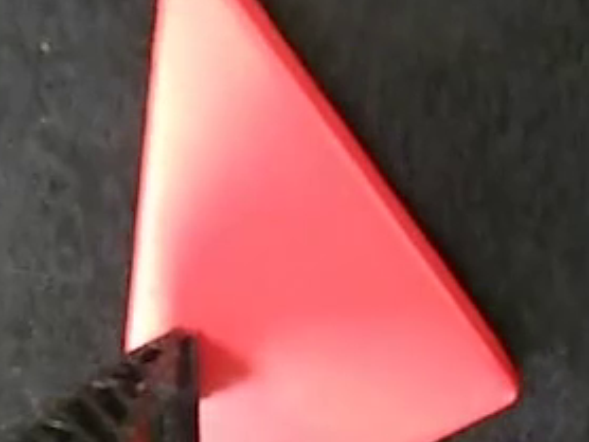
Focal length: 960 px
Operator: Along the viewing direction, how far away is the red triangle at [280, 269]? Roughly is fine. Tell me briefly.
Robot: Maybe 118 millimeters.
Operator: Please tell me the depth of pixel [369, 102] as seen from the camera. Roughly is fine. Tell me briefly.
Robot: Looks like 111 millimeters.
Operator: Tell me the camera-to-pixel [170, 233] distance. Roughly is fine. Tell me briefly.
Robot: About 117 millimeters from the camera.
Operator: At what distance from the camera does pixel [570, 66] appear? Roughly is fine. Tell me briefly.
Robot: The camera is 109 millimeters from pixel [570, 66].
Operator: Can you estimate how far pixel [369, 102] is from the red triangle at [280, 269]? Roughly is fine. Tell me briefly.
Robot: Around 23 millimeters.
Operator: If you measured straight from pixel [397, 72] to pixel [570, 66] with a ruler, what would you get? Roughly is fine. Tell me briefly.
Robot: The distance is about 19 millimeters.
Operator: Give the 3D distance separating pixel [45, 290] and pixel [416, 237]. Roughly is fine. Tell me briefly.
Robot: ~48 millimeters
